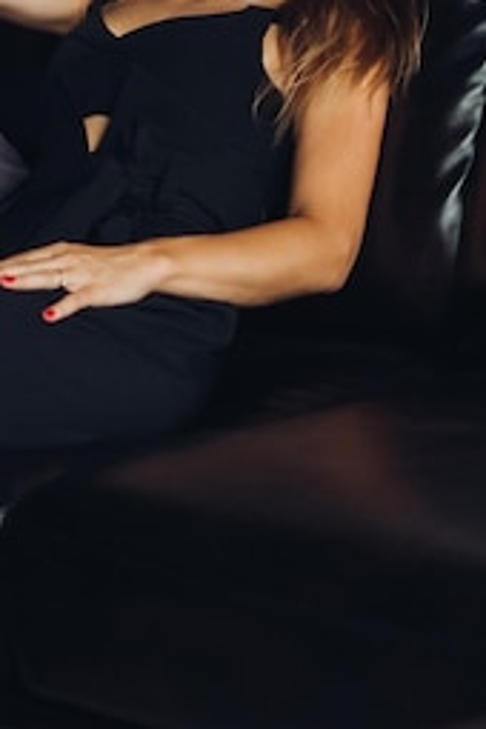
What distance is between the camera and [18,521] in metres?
2.34

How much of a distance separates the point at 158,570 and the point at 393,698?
237 mm

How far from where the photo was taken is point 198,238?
8.69 ft

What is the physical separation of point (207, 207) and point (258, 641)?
668 mm

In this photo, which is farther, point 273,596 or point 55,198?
point 55,198

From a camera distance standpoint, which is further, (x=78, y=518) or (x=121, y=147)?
(x=121, y=147)

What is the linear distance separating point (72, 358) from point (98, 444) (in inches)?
3.3

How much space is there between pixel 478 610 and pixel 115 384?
0.59 metres

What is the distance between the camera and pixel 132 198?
2.76 meters

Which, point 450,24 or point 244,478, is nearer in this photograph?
point 244,478

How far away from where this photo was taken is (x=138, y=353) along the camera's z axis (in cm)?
259

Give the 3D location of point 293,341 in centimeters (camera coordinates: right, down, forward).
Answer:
(5, -2, 285)

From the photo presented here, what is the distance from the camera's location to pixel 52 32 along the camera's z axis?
3004 millimetres

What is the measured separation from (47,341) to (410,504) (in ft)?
1.54

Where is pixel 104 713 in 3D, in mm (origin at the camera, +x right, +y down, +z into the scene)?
(-115, 289, 2314)

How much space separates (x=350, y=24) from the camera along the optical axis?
8.94ft

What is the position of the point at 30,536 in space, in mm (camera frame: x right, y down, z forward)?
(-178, 143, 2326)

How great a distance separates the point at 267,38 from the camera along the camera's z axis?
2790 millimetres

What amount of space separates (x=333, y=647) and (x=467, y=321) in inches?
26.1

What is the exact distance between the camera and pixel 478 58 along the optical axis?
2746mm

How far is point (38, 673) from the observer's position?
235cm
